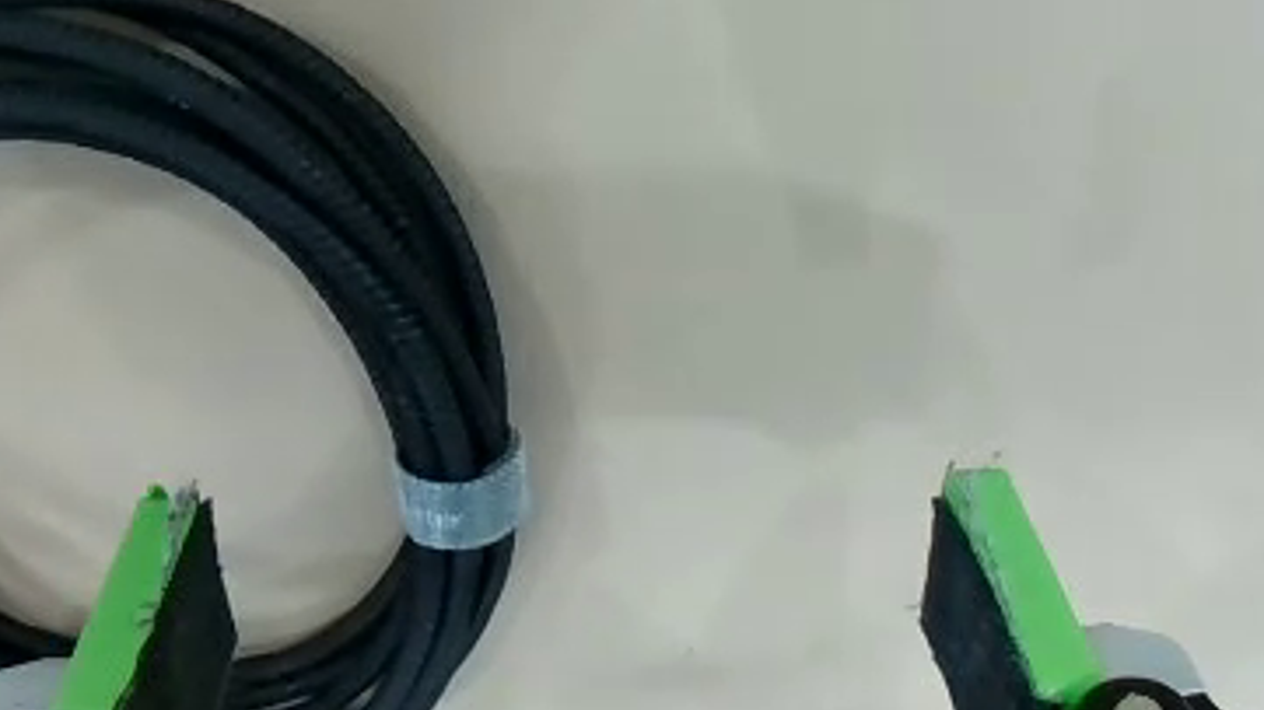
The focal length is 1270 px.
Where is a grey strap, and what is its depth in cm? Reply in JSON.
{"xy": [446, 515], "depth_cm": 16.0}
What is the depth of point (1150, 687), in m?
0.098
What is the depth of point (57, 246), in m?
0.172
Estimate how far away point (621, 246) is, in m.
0.165
